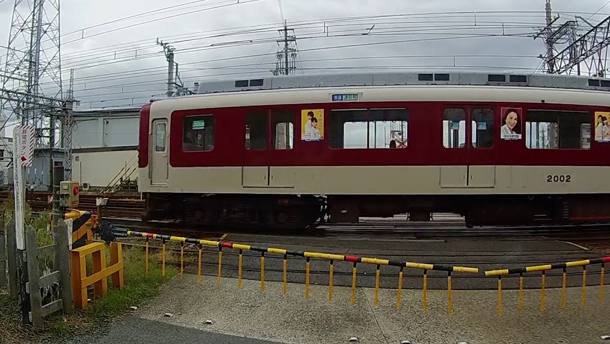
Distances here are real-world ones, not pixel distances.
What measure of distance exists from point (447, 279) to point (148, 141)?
26.4 feet

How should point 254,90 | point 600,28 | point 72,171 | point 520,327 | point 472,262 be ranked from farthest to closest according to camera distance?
point 72,171 → point 600,28 → point 254,90 → point 472,262 → point 520,327

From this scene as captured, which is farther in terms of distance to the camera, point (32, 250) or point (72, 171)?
point (72, 171)

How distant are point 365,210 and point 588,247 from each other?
14.8 feet

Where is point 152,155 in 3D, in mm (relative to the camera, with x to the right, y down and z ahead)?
(-3608, -388, 11796)

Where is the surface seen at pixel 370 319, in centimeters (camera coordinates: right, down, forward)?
(71, 160, 525)

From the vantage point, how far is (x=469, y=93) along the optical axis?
10.00 m

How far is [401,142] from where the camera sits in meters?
10.1

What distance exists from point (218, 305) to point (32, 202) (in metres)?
15.4

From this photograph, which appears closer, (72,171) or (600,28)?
(600,28)

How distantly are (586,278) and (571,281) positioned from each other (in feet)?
1.03

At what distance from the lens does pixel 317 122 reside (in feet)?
34.1

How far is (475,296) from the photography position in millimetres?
6062

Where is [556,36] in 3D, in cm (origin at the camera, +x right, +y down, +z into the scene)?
(1370, -736, 2558)

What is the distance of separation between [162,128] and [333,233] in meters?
4.75

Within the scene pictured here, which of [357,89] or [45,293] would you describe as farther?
[357,89]

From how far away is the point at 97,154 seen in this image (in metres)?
34.6

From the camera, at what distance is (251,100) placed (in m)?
10.9

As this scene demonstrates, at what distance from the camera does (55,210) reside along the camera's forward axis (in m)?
7.98

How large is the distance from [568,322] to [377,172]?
5543 mm

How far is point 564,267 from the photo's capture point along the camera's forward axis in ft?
17.7

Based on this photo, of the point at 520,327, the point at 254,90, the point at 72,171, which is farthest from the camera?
the point at 72,171

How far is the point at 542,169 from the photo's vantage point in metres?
10.1
